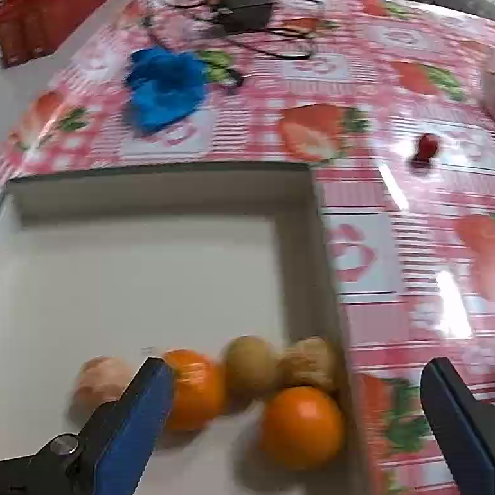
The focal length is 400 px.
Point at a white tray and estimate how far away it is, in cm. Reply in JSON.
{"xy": [136, 261], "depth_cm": 22.0}
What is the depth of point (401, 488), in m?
0.159
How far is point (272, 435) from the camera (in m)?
0.147
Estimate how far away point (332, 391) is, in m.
0.165
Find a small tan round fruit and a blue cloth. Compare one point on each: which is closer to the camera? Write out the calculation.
Small tan round fruit: at (250, 360), depth ≈ 16.8 cm
Blue cloth: at (168, 85), depth ≈ 32.2 cm
Depths: 16.8 < 32.2
Answer: small tan round fruit
